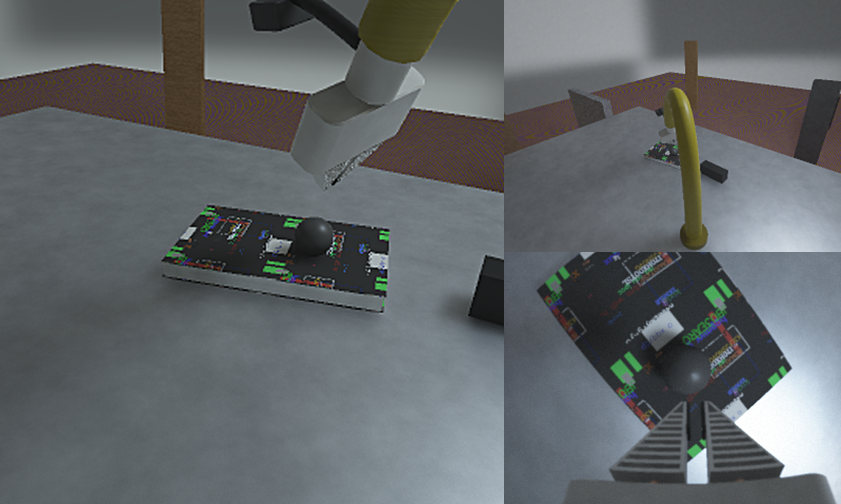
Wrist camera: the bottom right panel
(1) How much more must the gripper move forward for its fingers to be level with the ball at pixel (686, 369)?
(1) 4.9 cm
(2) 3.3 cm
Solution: (1)
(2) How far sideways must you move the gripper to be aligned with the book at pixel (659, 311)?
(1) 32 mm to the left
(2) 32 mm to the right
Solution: (1)
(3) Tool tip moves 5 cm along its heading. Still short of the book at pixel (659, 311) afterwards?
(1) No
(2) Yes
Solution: (2)
